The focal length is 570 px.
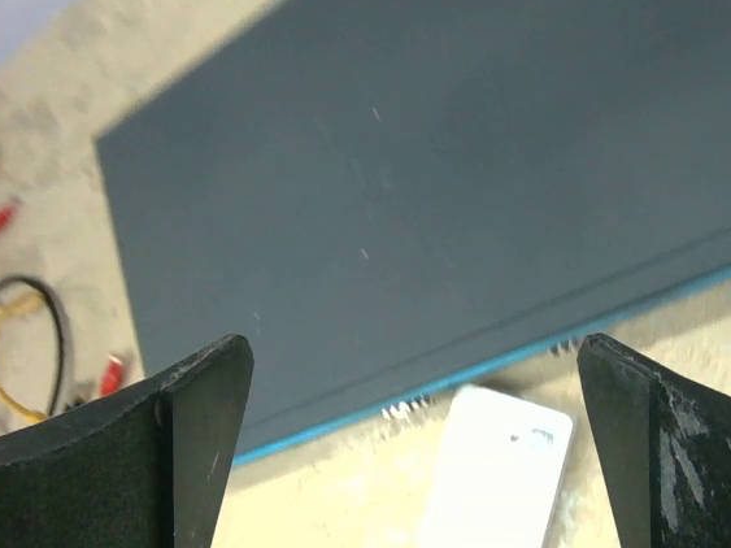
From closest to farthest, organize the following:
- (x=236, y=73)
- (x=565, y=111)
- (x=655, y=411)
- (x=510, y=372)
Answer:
(x=655, y=411) → (x=565, y=111) → (x=510, y=372) → (x=236, y=73)

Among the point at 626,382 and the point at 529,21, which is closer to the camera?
the point at 626,382

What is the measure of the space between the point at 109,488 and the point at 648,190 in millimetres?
264

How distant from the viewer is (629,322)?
0.304 meters

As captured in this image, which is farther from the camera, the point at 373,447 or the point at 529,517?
the point at 373,447

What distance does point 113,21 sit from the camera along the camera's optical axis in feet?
1.846

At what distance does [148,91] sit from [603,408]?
51.1 cm

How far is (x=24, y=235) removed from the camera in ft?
1.968

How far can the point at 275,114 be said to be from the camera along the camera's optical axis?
39.1 centimetres

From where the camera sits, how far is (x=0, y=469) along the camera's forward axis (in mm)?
67

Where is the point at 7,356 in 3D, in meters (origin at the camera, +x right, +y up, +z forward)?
(-0.355, -0.083, 0.593)

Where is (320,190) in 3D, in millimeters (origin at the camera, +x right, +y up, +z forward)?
(-28, 53, 367)

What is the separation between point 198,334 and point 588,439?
0.268 meters

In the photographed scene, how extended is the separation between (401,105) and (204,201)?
16.3 cm

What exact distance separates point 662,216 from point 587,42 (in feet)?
0.334

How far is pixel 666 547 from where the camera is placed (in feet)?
0.301

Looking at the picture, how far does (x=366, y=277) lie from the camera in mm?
343

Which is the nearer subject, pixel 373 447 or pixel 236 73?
pixel 373 447

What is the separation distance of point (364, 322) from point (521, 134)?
0.141 metres

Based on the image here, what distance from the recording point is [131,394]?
0.345 feet

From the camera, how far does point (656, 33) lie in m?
0.271

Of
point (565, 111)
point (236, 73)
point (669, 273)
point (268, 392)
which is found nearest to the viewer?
point (669, 273)

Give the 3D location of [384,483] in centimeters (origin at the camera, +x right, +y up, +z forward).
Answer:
(1.3, -13.9, 37.1)
